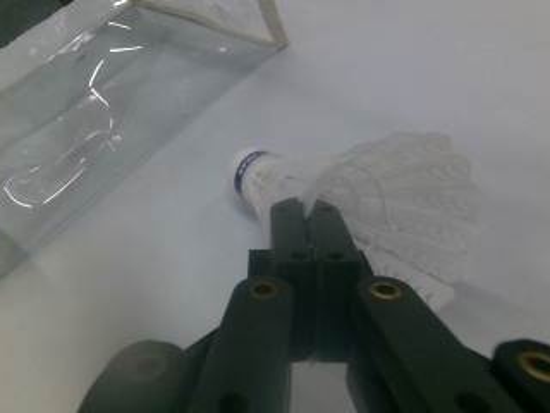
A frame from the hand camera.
Prompt: Depth estimate for the shuttlecock at 385,184, please. (in inches)
Response: 5.0

Prompt: How far from pixel 47,345 is pixel 401,164, in inches?
Response: 6.8

Prompt: Can you estimate how far the shuttlecock at 385,184 is from pixel 284,277, in inches?
Response: 2.5

Prompt: Determine whether pixel 401,164 or pixel 195,234 is closer to the camera.
Response: pixel 401,164

Prompt: Do you think pixel 284,277 or pixel 519,43 is closer to the camera?
Response: pixel 284,277

Prompt: Camera-to-pixel 124,345 range, in inches?
Response: 6.3

